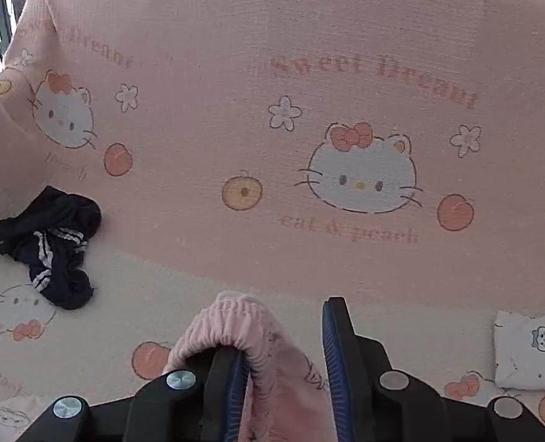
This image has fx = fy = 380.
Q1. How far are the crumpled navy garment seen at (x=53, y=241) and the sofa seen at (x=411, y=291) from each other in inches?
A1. Around 20.9 inches.

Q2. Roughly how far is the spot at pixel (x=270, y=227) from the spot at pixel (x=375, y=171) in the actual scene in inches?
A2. Around 7.4 inches, point to point.

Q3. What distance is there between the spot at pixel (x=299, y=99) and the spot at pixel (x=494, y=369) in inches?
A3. Somewhere around 18.7 inches.

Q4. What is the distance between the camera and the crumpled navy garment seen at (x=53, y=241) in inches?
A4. The depth is 20.2 inches.

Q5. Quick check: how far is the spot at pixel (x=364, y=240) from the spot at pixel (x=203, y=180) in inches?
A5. The distance is about 11.1 inches.

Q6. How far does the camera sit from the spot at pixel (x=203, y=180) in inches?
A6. I'd say 24.6 inches.

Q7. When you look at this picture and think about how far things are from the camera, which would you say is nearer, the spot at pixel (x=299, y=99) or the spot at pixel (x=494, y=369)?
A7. The spot at pixel (x=494, y=369).

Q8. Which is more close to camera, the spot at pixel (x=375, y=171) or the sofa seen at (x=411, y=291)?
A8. The sofa seen at (x=411, y=291) is in front.

